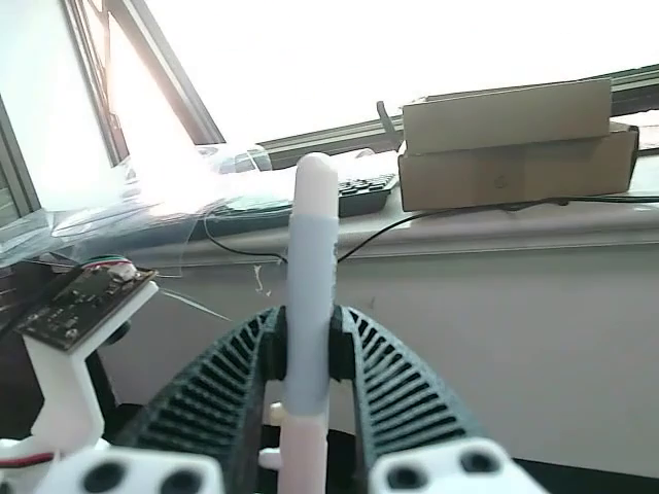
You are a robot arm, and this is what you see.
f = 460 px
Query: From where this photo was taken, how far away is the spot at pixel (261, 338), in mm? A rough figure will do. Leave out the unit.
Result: 119
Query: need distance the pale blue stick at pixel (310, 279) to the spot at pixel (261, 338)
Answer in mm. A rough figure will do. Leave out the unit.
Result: 22
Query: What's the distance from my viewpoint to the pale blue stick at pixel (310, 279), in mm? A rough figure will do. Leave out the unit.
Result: 132
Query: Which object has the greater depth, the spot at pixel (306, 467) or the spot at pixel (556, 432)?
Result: spot at pixel (556, 432)
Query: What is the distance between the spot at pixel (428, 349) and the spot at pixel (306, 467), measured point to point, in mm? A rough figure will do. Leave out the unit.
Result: 368
